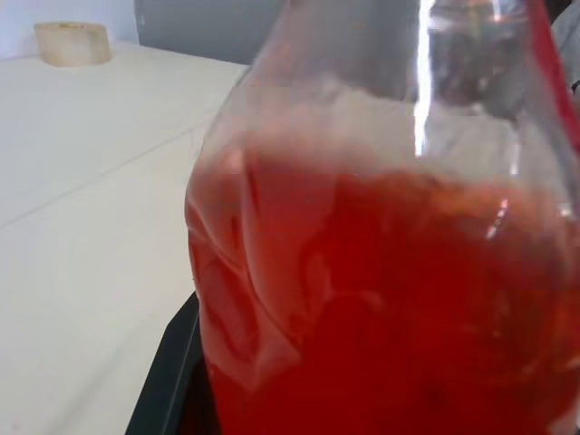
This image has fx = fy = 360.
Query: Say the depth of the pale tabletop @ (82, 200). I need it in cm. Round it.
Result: 29 cm, roughly.
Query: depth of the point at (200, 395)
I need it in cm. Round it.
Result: About 6 cm.
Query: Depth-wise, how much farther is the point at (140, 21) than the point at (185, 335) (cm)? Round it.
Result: Estimated 78 cm.
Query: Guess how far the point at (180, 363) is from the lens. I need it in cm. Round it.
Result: About 6 cm from the camera.
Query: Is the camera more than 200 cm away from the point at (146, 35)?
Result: no
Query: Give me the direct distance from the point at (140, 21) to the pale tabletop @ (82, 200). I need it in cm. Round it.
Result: Straight line: 75 cm.
